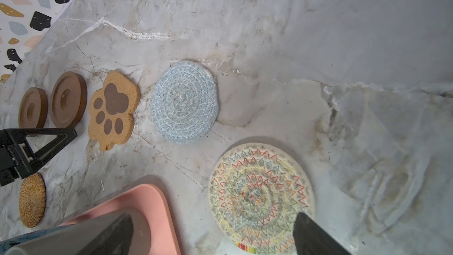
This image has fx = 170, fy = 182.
**Question:** If I poke the paw-shaped coaster at (115,100) on its right side, will it slide toward the centre of the photo?
**Answer:** no

**Question:** Suppose the image is mirrored so that its top and bottom trade places. Is the paw-shaped coaster at (115,100) then on the left or right side?
**Answer:** left

